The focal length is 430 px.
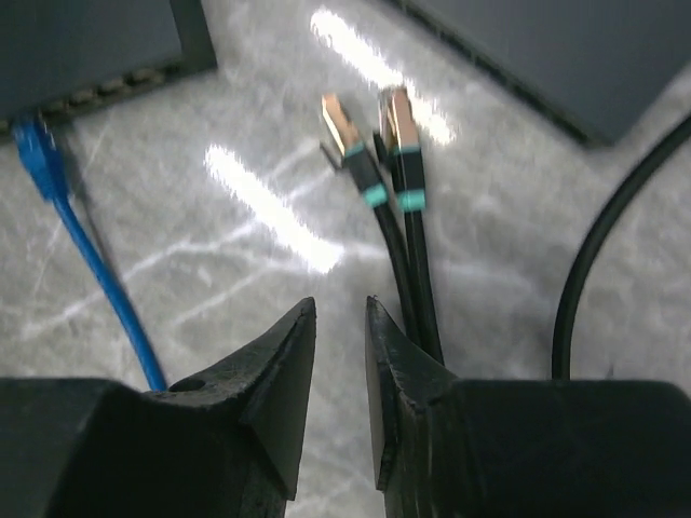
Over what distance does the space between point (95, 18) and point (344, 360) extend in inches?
6.36

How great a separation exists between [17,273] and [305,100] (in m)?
0.169

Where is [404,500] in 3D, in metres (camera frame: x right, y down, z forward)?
(0.008, 0.039, 0.068)

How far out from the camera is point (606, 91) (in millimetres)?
124

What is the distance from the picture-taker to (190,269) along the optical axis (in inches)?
7.46

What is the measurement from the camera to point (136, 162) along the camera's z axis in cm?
18.6

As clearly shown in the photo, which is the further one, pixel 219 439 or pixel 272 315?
pixel 272 315

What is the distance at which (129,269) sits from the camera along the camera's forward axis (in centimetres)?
19.6

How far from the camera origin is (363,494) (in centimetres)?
19.1

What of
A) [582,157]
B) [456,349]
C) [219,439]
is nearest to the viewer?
[219,439]

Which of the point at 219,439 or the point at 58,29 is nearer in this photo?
the point at 219,439

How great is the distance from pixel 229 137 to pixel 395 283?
0.091 m

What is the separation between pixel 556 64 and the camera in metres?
0.125

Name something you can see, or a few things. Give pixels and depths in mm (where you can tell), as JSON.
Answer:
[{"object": "thicker black cable", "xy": [591, 244]}, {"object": "box", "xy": [561, 54], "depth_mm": 125}]

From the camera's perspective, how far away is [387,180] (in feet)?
0.541

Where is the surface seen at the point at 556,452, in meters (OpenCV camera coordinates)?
(0.015, 0.014, 0.031)

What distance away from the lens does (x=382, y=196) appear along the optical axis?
0.160 m

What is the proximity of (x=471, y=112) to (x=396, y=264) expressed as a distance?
0.063m
